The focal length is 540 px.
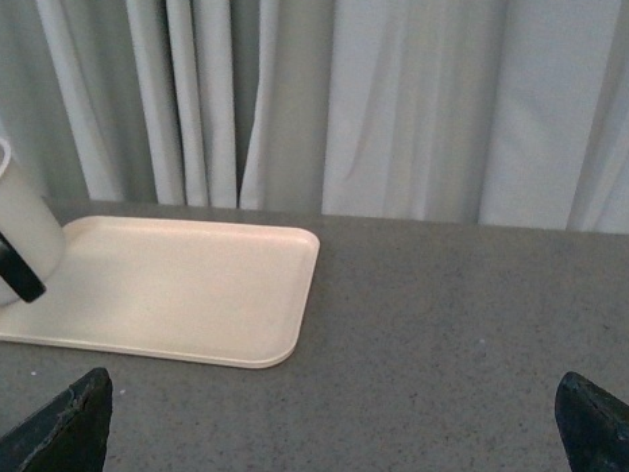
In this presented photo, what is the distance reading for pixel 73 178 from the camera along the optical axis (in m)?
0.740

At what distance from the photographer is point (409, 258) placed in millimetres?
601

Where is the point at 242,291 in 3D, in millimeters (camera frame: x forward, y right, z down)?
(540, -73, 57)

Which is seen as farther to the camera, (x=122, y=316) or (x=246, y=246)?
(x=246, y=246)

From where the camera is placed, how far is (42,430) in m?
0.075

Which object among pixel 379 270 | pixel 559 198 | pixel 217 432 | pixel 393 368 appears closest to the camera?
pixel 217 432

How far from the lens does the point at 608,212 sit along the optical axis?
2.057ft

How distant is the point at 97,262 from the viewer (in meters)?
0.586

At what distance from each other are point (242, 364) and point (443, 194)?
13.77 inches

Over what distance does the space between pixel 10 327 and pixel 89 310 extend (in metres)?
0.072

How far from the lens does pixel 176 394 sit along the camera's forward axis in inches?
16.40

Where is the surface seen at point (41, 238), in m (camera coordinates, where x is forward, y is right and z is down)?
(0.399, -0.208, 0.001)

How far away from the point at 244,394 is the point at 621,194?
472 millimetres

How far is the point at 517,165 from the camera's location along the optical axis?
1.999 ft

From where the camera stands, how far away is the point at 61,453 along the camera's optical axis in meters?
0.076

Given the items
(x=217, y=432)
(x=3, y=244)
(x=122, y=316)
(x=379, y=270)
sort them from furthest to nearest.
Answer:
(x=379, y=270) → (x=122, y=316) → (x=217, y=432) → (x=3, y=244)

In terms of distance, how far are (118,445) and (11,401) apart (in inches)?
4.21

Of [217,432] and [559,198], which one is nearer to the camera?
[217,432]

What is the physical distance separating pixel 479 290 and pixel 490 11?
0.918 feet

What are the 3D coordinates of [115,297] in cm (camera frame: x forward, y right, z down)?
(53.1, -20.1, 6.2)

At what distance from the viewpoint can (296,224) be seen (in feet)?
2.201

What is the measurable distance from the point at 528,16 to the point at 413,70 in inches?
4.56

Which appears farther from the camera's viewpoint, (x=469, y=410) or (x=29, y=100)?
(x=29, y=100)
